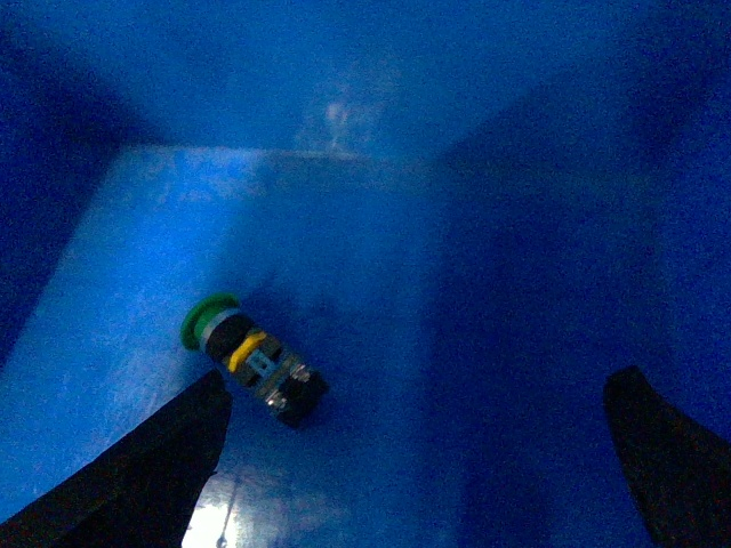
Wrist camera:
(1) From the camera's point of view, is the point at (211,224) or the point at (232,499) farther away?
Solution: The point at (211,224).
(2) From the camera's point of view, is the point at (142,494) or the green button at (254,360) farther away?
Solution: The green button at (254,360).
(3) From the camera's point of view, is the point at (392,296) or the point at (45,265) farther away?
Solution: The point at (45,265).
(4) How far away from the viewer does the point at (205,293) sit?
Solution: 28.5 cm.
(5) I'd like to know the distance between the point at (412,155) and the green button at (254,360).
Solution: 17.4 cm.
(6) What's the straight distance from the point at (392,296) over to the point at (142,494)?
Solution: 20.6 cm.
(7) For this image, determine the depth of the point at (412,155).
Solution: 30.9 cm.
